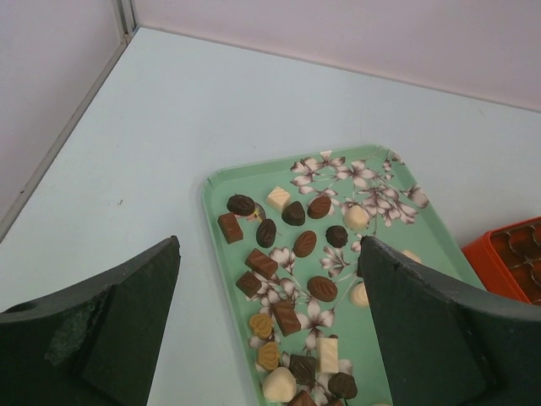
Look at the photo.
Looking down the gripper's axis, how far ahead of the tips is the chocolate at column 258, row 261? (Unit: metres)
0.110 m.
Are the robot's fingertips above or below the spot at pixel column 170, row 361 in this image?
Above.
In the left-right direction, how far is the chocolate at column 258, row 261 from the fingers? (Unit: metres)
Left by 0.015 m.
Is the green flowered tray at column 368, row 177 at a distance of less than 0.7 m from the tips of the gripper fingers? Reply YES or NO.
YES.
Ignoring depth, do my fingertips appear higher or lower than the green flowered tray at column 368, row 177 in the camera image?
Lower.
